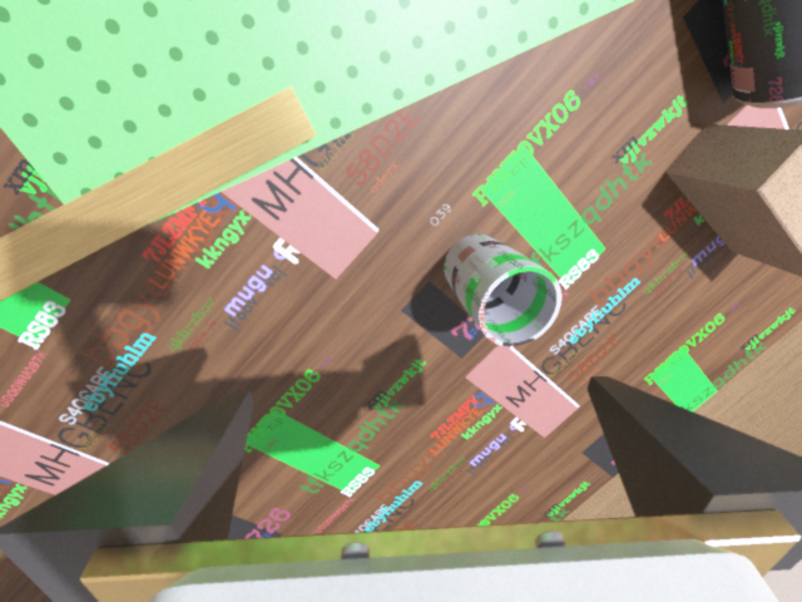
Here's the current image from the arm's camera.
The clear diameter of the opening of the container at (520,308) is 3.2 centimeters.
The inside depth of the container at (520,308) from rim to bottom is 4.2 centimeters.
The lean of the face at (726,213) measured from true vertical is 0°.
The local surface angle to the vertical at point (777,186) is 90°.
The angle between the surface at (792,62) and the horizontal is 62°.
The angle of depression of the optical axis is 61°.
